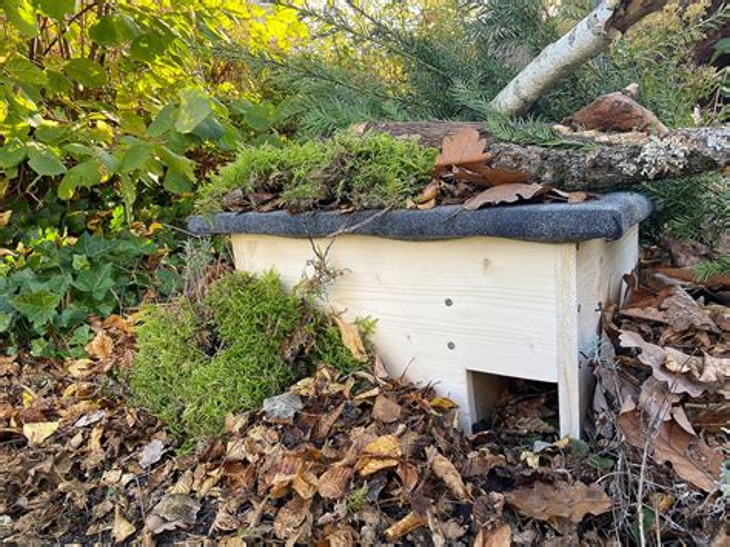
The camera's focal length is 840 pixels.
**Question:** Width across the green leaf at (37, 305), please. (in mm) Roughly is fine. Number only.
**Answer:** 62

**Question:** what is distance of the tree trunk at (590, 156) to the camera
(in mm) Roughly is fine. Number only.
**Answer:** 1039

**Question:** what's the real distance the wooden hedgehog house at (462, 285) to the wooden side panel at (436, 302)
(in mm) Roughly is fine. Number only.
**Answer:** 50

